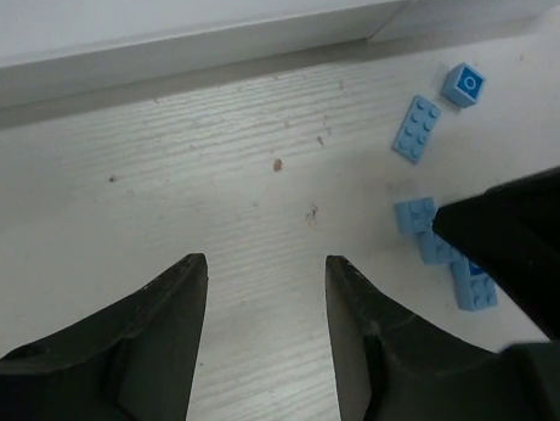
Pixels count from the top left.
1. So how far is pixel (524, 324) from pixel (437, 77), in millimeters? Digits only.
138
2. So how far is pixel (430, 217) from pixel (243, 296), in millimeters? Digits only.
98
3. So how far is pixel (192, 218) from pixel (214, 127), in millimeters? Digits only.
41
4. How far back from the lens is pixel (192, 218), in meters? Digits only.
0.200
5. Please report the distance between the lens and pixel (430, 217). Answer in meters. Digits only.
0.229
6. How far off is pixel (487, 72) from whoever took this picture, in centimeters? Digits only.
25.6
